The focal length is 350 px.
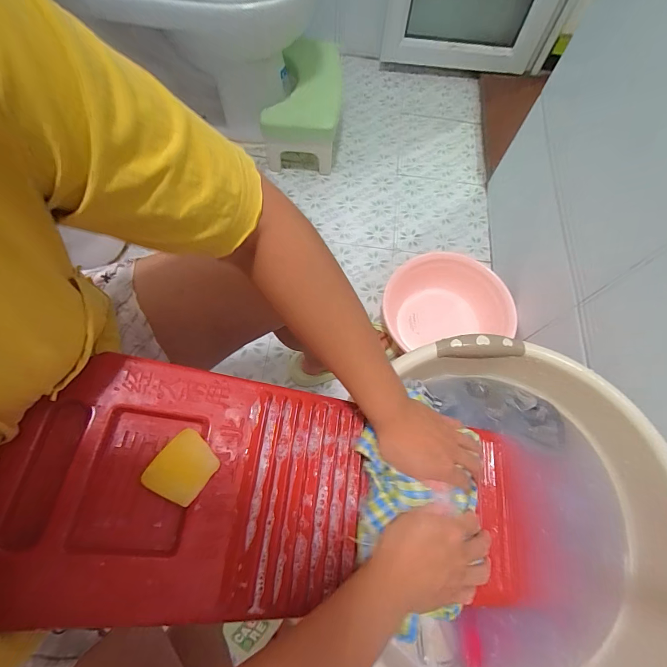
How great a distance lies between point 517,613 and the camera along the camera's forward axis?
38.7cm

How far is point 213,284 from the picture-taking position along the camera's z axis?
0.409 m

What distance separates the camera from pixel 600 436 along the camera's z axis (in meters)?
0.449

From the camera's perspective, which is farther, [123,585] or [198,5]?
[198,5]

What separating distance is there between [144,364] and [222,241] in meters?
0.146

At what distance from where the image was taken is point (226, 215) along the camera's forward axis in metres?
0.241

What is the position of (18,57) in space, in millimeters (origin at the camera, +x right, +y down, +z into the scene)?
(-132, -116, 154)

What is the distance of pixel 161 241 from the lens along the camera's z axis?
234mm

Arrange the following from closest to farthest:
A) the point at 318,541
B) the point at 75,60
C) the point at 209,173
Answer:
the point at 75,60
the point at 209,173
the point at 318,541

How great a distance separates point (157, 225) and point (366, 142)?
47.26 inches

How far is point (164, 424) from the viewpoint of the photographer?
317 millimetres

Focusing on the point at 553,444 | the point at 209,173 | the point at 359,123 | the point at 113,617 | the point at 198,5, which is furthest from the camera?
the point at 359,123

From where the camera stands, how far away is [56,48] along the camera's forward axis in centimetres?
16.2

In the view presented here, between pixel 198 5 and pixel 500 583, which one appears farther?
pixel 198 5

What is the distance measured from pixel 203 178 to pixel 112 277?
0.891 feet

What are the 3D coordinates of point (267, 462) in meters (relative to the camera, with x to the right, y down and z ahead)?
(-0.061, 0.120, 0.322)

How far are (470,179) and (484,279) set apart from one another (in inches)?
17.72

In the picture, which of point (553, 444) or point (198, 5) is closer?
point (553, 444)

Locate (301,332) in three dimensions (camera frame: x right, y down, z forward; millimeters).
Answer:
(-27, 0, 307)

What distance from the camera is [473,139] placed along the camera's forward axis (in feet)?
4.083

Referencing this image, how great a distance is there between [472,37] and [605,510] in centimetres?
148.9

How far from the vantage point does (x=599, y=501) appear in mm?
429

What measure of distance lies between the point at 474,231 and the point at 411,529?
0.982m
